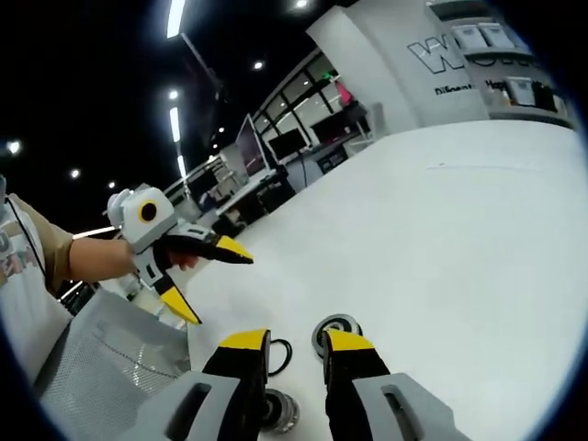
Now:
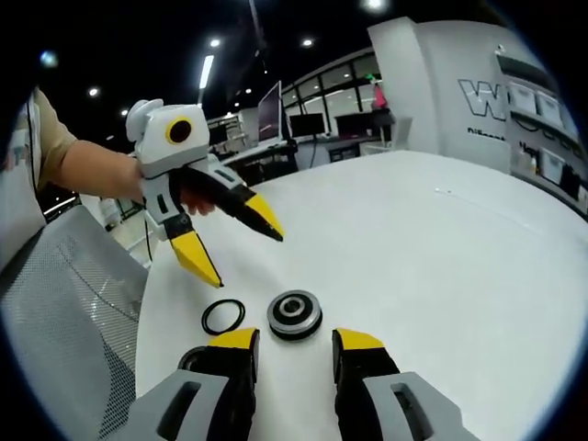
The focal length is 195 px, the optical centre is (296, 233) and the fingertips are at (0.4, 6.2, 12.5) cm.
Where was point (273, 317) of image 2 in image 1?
[317, 344]
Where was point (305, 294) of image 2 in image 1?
[341, 317]
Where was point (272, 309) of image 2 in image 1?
[315, 337]
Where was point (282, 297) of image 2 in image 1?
[322, 324]
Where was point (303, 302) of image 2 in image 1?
[342, 325]
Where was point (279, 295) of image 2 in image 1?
[319, 323]
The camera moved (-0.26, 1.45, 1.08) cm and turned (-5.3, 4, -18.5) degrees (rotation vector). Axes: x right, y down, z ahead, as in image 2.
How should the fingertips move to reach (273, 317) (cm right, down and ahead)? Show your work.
In image 1: (317, 344)
Lens distortion: too large to triangulate
Depth by eye ≈ 13.8 cm
Right of the camera ≈ -1.8 cm
Down from the camera ≈ 6.4 cm
Offset = (right, down, depth) − fingertips = (-1.8, 6.4, 13.8) − (0.4, 6.2, 12.5) = (-2.2, 0.2, 1.3) cm
Between the fingers? maybe
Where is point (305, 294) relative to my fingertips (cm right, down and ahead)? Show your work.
In image 1: (341, 317)
Lens distortion: small
Without the rotation = (341, 317) rotated by (5.3, -4, 18.5) degrees = (301, 303)
Shift in y = 303 − 294 = 9 px, too small to triangulate
Depth by eye ≈ 15.3 cm
Right of the camera ≈ 0.7 cm
Down from the camera ≈ 5.0 cm
Offset = (right, down, depth) − fingertips = (0.7, 5.0, 15.3) − (0.4, 6.2, 12.5) = (0.3, -1.2, 2.8) cm
Between the fingers? no
